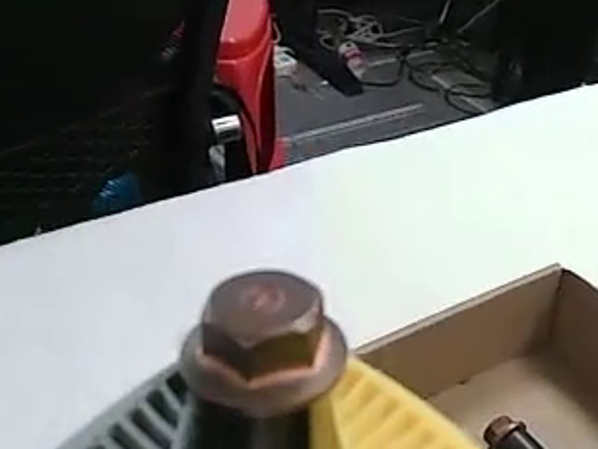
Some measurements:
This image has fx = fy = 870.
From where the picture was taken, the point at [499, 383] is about 40.8 centimetres away.
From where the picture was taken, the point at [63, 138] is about 66.9 centimetres away.
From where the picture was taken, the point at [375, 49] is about 213.9 centimetres away.
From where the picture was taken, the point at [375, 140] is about 173.2 centimetres away.
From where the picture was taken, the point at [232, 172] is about 85.2 centimetres away.
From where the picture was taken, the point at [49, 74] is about 60.5 centimetres away.
